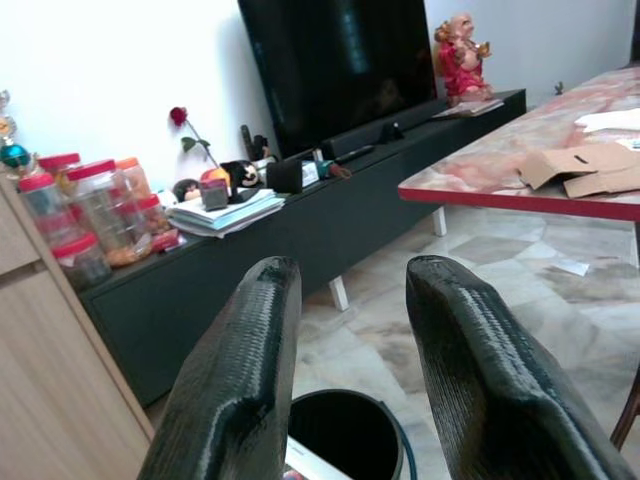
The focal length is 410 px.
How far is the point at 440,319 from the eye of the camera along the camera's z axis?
2.98 inches

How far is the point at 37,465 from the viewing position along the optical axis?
2.555 feet

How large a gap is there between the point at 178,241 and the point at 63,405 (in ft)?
1.493

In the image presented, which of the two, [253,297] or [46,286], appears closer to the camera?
[253,297]

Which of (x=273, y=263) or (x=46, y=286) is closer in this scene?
(x=273, y=263)

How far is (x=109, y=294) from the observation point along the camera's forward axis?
95.5cm

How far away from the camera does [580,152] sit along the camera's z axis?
1.582ft

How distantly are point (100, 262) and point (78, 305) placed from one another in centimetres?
22.8

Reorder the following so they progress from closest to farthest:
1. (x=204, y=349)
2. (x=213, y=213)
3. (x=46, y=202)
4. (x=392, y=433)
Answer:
(x=204, y=349), (x=392, y=433), (x=46, y=202), (x=213, y=213)

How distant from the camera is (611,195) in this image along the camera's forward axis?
1.295 ft

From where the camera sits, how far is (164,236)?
43.24 inches

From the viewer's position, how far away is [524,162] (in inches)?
20.23

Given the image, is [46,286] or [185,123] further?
[185,123]

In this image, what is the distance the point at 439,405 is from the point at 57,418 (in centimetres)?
94.1

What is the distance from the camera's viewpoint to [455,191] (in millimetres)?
514

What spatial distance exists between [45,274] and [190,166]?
0.787 meters

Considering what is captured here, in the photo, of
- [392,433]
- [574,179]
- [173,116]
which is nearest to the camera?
[574,179]

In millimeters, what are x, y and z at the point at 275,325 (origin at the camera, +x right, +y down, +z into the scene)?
(-8, 14, 68)

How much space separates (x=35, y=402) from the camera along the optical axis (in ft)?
2.493

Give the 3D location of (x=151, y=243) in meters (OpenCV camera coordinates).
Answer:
(-0.453, 0.012, 1.085)

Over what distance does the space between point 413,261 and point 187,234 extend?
3.736ft

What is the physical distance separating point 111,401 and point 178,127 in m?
0.922

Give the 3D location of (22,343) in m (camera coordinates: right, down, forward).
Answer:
(-0.540, 0.189, 0.733)
